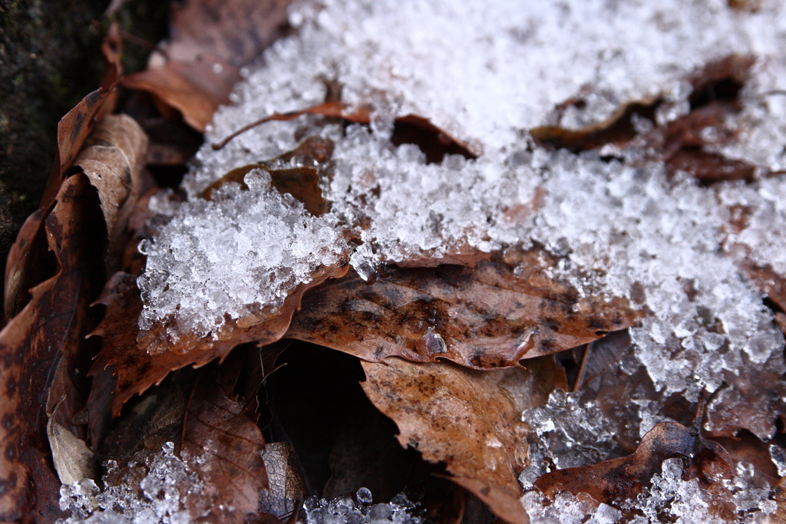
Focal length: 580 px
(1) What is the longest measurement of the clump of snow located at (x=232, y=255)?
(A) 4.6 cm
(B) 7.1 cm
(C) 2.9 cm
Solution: (A)
